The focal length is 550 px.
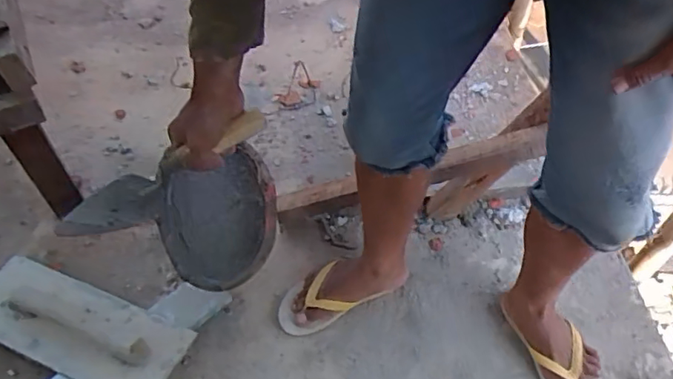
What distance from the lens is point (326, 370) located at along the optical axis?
98.9 cm

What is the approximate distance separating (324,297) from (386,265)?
134 mm

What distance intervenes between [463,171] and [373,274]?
25.1 cm

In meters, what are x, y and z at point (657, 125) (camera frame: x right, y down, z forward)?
(0.331, -0.066, 0.545)

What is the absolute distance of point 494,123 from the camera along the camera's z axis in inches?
52.66

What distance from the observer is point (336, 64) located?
144.4 centimetres

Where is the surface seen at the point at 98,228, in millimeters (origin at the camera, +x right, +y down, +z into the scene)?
(-286, 47, 696)

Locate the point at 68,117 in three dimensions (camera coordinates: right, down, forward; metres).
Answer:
(-0.620, -0.167, 1.345)

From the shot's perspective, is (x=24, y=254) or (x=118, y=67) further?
(x=118, y=67)

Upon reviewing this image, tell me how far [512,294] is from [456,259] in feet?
0.58

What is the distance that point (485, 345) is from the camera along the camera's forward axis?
0.99 meters

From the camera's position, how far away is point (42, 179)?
3.497ft

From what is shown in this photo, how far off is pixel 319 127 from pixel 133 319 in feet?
1.93

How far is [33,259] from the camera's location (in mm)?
1145

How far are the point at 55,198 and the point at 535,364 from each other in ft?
3.07

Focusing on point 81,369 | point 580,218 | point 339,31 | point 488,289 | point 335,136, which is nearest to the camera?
point 580,218

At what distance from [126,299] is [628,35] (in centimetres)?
92.7

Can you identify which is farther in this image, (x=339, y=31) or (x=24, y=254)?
(x=339, y=31)

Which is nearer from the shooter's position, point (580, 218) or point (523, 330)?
point (580, 218)

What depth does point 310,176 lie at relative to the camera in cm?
124.5

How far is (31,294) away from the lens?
106.6cm

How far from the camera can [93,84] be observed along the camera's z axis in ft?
4.64

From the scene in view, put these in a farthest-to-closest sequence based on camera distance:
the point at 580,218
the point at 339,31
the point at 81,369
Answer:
the point at 339,31 > the point at 81,369 > the point at 580,218
